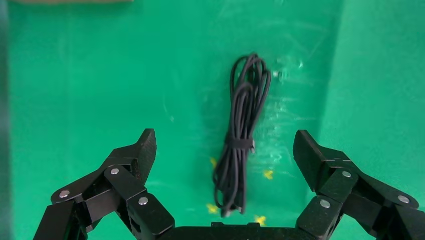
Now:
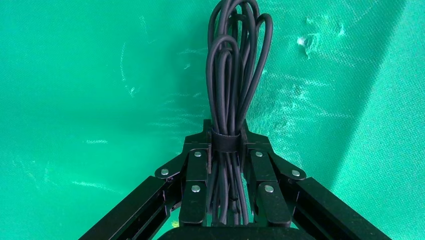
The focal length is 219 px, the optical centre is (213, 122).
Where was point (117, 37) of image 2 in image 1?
[161, 86]
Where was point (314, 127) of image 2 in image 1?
[293, 128]
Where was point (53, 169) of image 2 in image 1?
hidden
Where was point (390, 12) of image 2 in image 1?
[329, 49]
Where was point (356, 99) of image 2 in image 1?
[318, 106]
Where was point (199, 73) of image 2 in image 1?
[213, 102]
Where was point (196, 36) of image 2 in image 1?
[209, 80]
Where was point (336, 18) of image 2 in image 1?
[295, 57]
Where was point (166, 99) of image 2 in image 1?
[195, 121]
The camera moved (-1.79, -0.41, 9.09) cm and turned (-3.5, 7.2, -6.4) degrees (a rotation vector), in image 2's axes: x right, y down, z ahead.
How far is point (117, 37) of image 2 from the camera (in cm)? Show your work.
Same point in image 1: (161, 86)
Lens distortion: small
Corrected for the turn = (161, 86) rotated by (3.5, -7.2, 6.4) degrees = (135, 63)
Shift in y = 63 - 37 = 26 px
Pixels from centre = 63 - 122 = -59 px
Depth = (focal length * move down - pixels from centre * move ahead) / shift = (219 * (-0.41) - (-59) * 9.09) / 26 = (-89.79 - (-536.31)) / 26 = 446.52 / 26 = 17.2 cm
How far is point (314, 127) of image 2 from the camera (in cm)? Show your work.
Same point in image 1: (293, 128)
Lens distortion: small
Corrected for the turn = (293, 128) rotated by (3.5, -7.2, 6.4) degrees = (263, 122)
Shift in x = 263 - 314 = -51 px
Pixels from centre = 263 - 213 = 50 px
Depth = (focal length * move right - pixels from centre * move ahead) / shift = (219 * (-1.79) - 50 * 9.09) / (-51) = (-392.01 - 454.5) / (-51) = -846.51 / (-51) = 16.6 cm
